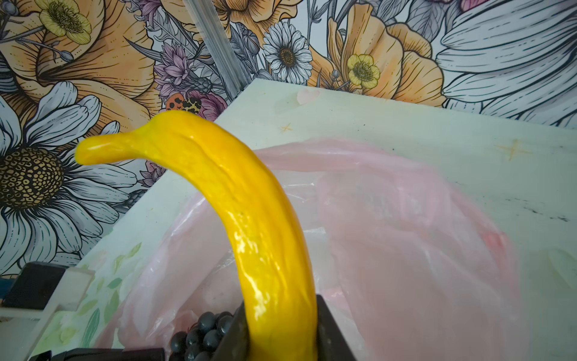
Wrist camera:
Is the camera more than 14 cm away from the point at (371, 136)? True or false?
True.
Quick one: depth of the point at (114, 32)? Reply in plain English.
The camera is 36.9 cm from the point at (114, 32).
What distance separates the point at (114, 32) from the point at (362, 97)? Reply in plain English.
Just about 47.0 cm.
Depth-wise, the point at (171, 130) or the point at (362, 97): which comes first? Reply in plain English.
The point at (171, 130), by the look of it.
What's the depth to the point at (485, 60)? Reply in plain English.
Approximately 25.4 cm.
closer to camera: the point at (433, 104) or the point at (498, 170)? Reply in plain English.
The point at (498, 170) is the nearer one.
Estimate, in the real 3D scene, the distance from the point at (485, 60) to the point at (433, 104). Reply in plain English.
About 7.8 cm.
